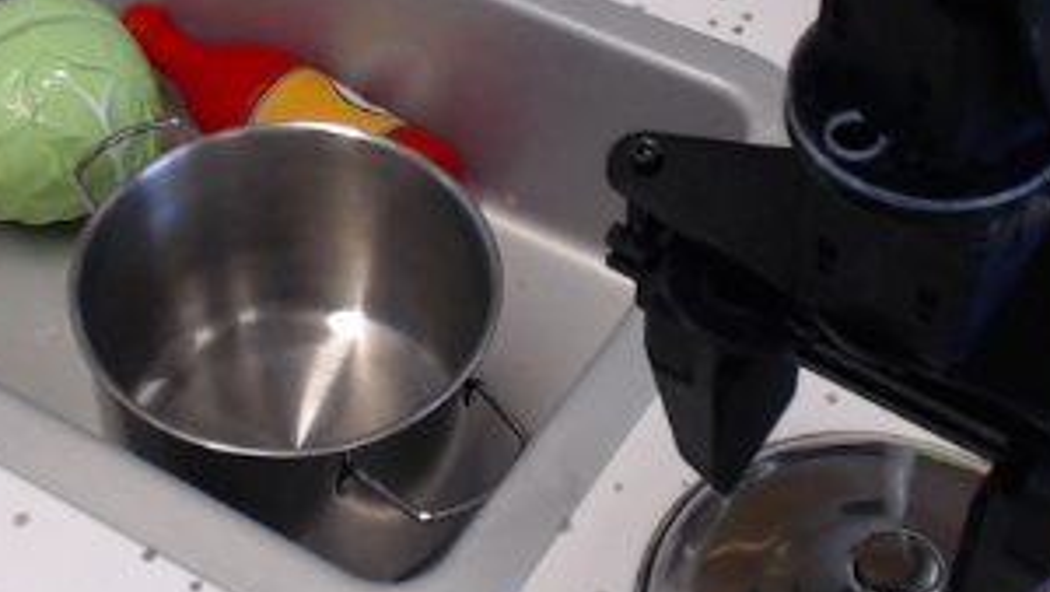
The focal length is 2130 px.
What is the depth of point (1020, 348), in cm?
31.3
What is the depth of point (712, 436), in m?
0.36
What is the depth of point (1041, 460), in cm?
31.8
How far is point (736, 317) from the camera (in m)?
0.34
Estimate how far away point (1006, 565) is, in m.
0.33
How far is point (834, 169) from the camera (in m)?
0.28
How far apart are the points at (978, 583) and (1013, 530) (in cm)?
2.2
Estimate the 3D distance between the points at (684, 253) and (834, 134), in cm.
6.4
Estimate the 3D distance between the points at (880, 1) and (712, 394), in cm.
10.3
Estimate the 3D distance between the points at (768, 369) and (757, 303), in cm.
3.6
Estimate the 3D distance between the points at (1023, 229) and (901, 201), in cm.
3.9
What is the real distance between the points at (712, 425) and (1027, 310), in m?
0.06
